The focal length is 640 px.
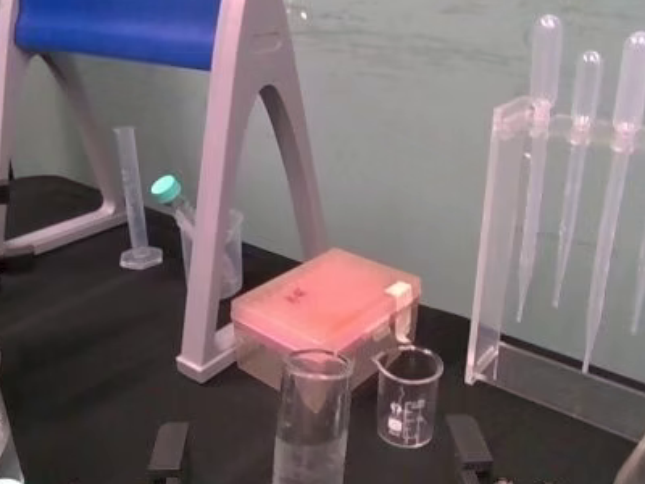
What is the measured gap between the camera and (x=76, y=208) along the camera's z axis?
2.395ft

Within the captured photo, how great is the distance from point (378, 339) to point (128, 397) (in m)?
0.173

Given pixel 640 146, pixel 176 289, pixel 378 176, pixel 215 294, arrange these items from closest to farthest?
pixel 640 146
pixel 215 294
pixel 176 289
pixel 378 176

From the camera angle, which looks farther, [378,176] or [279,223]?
[279,223]

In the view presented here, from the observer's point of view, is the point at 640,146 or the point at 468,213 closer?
the point at 640,146

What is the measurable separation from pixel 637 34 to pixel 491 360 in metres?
0.230

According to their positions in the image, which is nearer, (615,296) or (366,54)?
(615,296)

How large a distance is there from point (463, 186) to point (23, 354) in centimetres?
52.1

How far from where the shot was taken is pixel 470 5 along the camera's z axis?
0.690 metres

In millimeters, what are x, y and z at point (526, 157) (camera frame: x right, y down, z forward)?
(127, -53, 403)

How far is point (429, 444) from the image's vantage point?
0.390m

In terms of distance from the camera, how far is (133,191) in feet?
1.900

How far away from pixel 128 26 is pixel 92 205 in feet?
1.073

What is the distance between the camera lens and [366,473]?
368 mm

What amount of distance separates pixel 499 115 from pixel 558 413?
19.2 cm

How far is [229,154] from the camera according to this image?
407 millimetres

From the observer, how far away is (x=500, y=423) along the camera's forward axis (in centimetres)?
40.7

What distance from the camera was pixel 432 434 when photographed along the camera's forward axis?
1.302 ft

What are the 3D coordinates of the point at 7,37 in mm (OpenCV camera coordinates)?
(-280, -181, 538)

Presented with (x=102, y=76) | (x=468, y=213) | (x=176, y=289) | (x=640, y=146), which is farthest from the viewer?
(x=102, y=76)

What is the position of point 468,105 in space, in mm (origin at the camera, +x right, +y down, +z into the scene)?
(166, -156, 732)

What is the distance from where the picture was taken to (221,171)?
406 mm

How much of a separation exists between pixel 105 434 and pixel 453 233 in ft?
1.719
